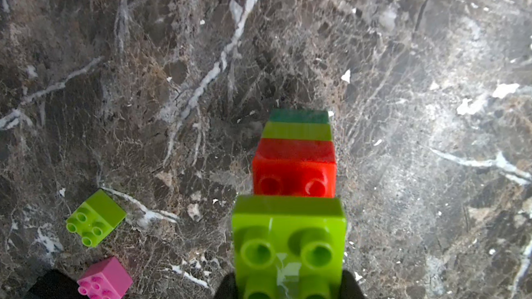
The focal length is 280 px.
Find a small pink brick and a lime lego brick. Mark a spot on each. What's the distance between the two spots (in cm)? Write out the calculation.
Small pink brick: pixel (106, 281), depth ~ 24.9 cm
Lime lego brick: pixel (98, 215), depth ~ 22.6 cm
Difference across the image ~ 6.3 cm
Depth difference = 24.9 - 22.6 = 2.3 cm
Straight-line distance = sqrt(difference across the image**2 + depth difference**2) = sqrt(6.3**2 + 2.3**2) = 6.7 cm
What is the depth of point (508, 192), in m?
0.198
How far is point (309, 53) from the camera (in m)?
0.184
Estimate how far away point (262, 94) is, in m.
0.197
